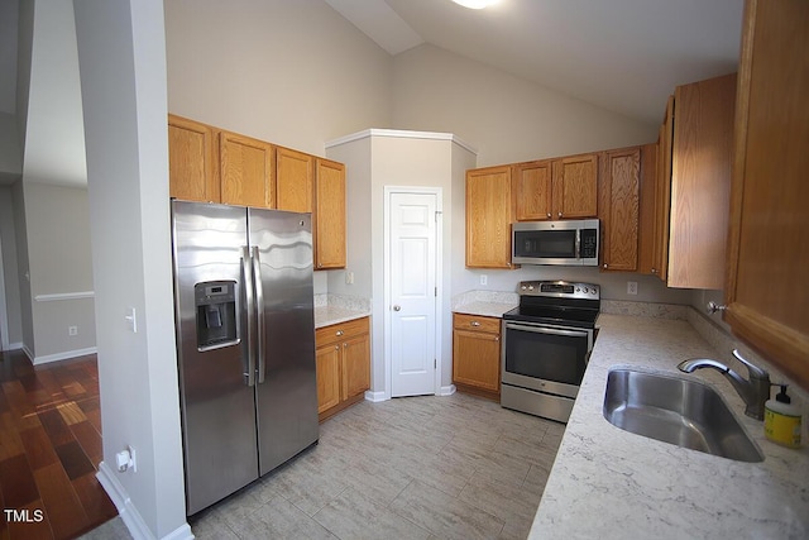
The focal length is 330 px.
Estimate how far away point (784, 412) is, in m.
0.969
